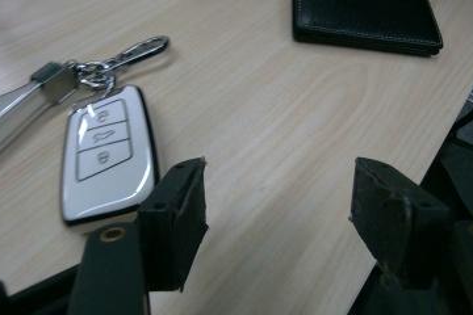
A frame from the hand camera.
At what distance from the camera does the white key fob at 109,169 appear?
approximately 11.7 centimeters

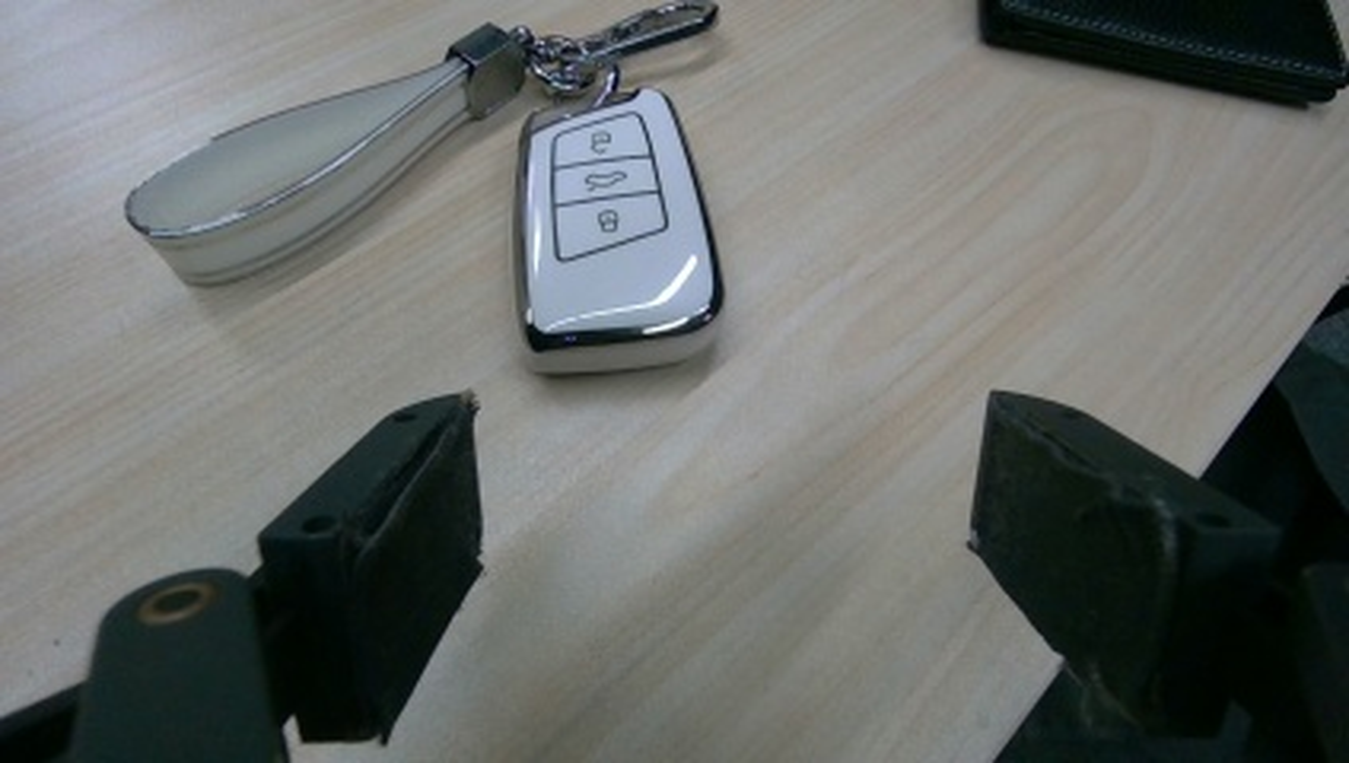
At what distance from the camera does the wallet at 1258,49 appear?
approximately 19.1 centimeters

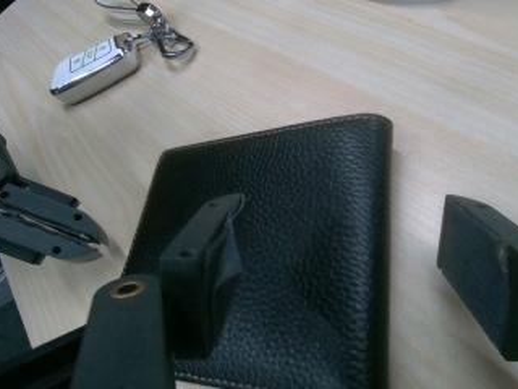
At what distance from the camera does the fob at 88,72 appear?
approximately 23.7 centimeters

